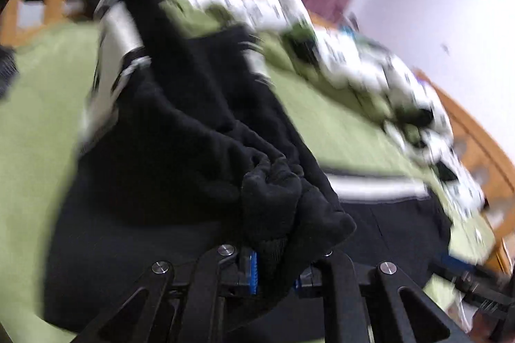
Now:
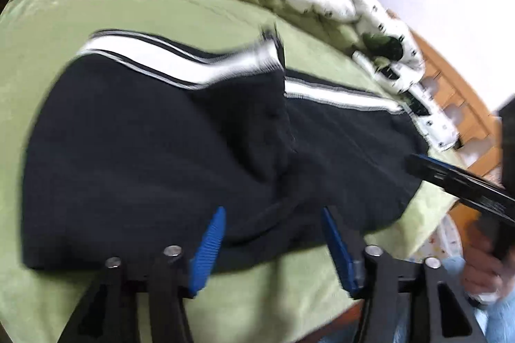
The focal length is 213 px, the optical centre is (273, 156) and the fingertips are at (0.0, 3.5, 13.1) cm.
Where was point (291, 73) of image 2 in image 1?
[324, 169]
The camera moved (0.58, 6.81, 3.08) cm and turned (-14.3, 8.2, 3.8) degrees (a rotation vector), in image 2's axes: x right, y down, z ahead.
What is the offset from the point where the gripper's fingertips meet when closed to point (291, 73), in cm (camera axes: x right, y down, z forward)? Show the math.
Match in image 1: (324, 169)
Lens distortion: too large to triangulate
Estimated depth ≈ 33.2 cm
Right of the camera ≈ 2.9 cm
Down from the camera ≈ -13.7 cm
From the fingertips = (right, down, depth) − fingertips = (2.9, -13.7, 33.2) − (0.0, 3.5, 13.1) = (2.9, -17.2, 20.1) cm
Between the fingers? no
